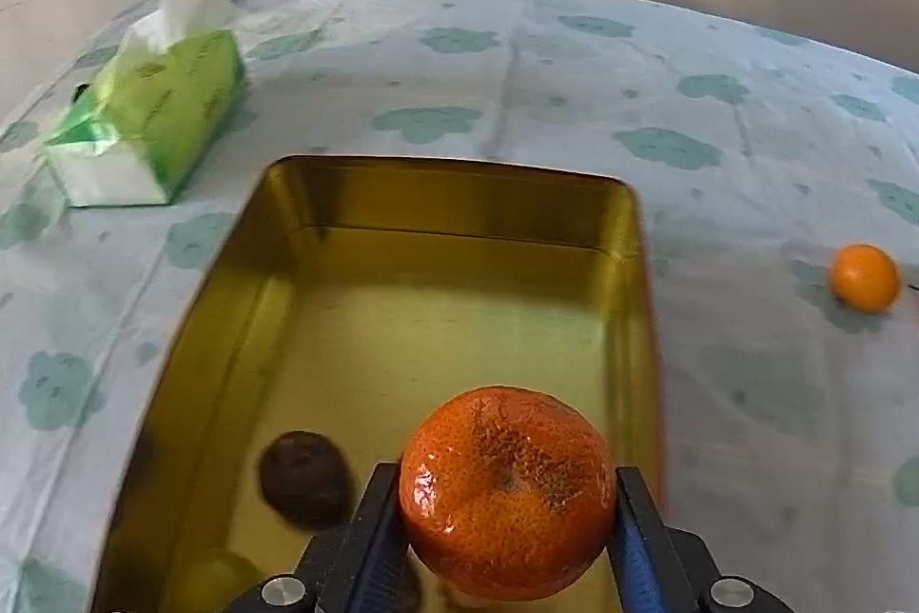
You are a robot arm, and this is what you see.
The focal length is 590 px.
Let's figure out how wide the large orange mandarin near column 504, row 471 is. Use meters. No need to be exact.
roughly 0.04 meters
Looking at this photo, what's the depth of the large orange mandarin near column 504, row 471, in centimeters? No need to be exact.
The large orange mandarin near column 504, row 471 sits about 10 centimeters away.
